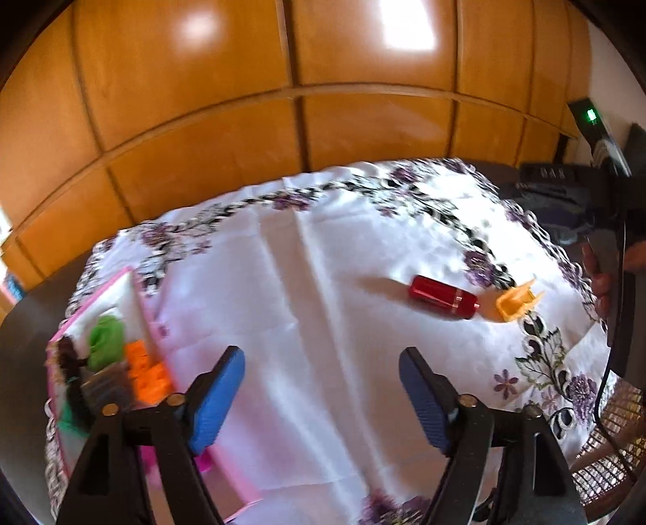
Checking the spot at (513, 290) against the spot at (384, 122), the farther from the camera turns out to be the spot at (384, 122).
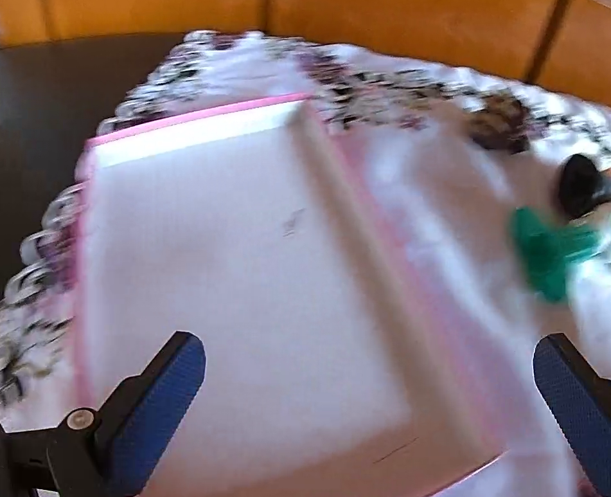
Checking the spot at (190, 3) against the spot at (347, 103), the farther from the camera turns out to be the spot at (190, 3).
